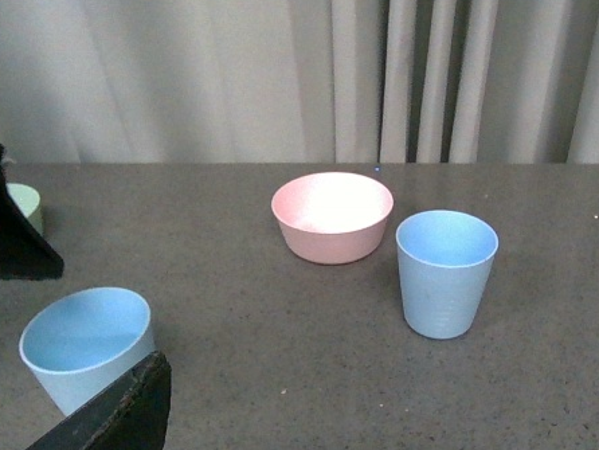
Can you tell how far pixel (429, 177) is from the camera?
around 684 millimeters
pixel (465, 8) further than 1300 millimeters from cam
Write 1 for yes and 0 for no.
0
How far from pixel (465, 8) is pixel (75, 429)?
around 632 millimeters
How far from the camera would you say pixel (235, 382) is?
around 402 millimeters
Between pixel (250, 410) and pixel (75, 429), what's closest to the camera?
pixel (75, 429)
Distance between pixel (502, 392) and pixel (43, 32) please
around 666 millimeters
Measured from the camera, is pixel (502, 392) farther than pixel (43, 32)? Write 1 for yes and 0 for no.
0
